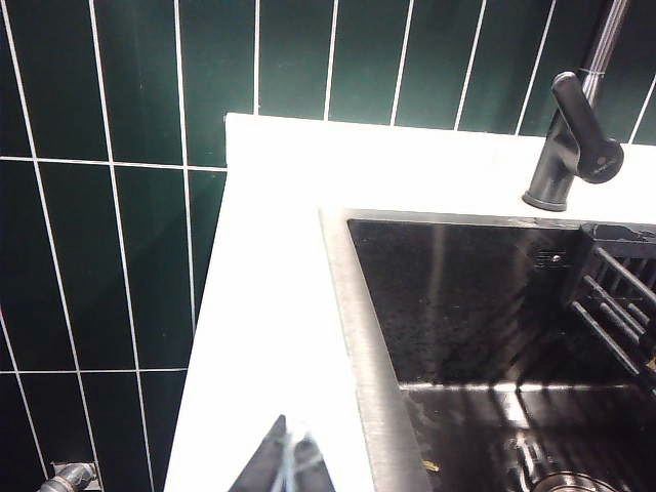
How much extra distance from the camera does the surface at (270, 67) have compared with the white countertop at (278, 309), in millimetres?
Approx. 199 millimetres.
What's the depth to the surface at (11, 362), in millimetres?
Approx. 622 millimetres.
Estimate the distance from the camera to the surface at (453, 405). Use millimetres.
Approx. 517 millimetres.
